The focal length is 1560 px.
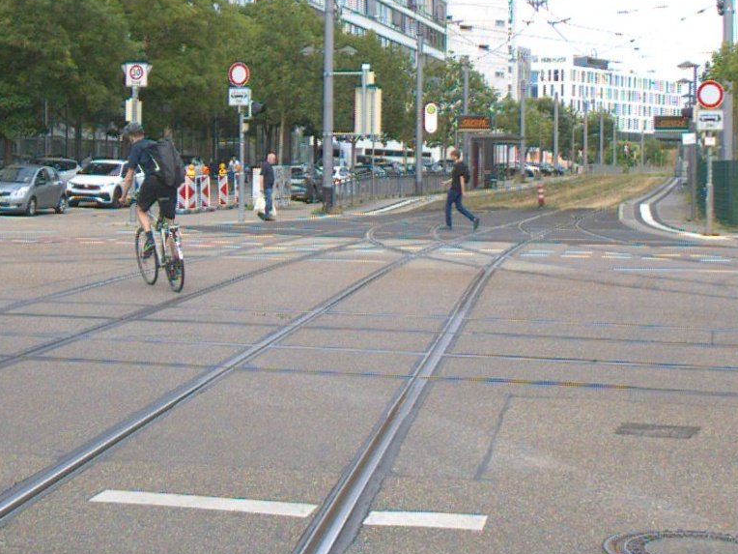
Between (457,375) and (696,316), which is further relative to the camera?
(696,316)

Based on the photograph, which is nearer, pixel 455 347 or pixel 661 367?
pixel 661 367

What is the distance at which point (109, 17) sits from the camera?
189 ft

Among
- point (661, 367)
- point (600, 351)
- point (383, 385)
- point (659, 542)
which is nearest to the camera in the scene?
point (659, 542)

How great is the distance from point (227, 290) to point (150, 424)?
31.1ft

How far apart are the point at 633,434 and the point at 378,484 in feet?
7.46

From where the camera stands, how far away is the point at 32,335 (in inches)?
530

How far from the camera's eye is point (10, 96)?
189 feet

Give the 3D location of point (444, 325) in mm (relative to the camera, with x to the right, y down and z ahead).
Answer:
(715, 438, 15158)

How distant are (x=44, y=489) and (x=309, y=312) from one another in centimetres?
898

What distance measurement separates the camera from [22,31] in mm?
55330

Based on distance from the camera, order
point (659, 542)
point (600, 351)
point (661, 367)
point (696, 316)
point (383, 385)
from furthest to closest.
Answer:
point (696, 316) > point (600, 351) > point (661, 367) > point (383, 385) > point (659, 542)

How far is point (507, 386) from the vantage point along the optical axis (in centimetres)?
1108

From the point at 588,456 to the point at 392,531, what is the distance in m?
2.00

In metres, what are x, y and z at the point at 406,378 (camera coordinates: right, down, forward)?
(0.26, 0.69, 11.29)

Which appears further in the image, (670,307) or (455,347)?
(670,307)

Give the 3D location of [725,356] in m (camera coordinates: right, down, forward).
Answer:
(2.88, 0.60, 13.11)

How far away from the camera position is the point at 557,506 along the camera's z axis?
283 inches

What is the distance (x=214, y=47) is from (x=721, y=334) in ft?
197

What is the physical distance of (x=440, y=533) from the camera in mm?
6659

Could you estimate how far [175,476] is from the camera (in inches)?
300

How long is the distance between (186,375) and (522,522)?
4.75 meters

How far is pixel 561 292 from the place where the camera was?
63.0ft
